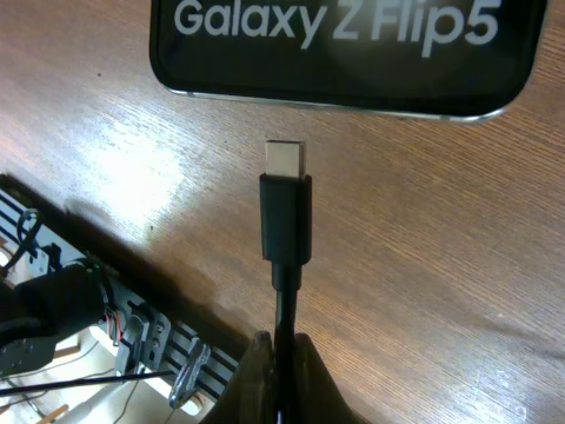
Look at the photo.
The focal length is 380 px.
The picture puts point 464,227 at a depth of 24.8 centimetres.
From where the picture was taken, point 4,179 is about 46.1 centimetres away.
Comparing how far point 115,218 and point 363,105 are from the camera, the nearer is point 363,105.
Of point 120,187 and point 340,375, the one farther from the camera is point 120,187.
